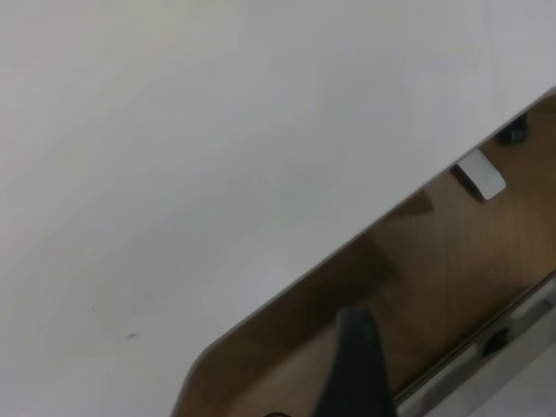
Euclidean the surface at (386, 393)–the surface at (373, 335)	2.0 cm
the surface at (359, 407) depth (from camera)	8.7 cm
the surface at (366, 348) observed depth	10.5 cm
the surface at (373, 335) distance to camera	11.1 cm
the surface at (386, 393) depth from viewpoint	9.2 cm
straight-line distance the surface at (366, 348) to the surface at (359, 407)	1.9 cm
